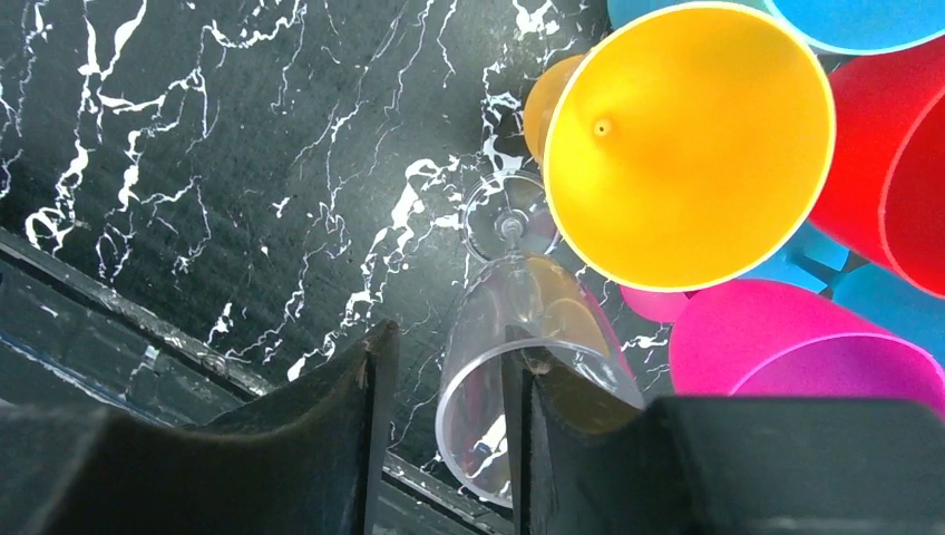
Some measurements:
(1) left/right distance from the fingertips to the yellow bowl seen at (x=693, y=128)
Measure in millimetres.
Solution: From here, 99 millimetres right.
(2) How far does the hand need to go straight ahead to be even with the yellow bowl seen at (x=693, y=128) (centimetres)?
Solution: That'd be 9 centimetres.
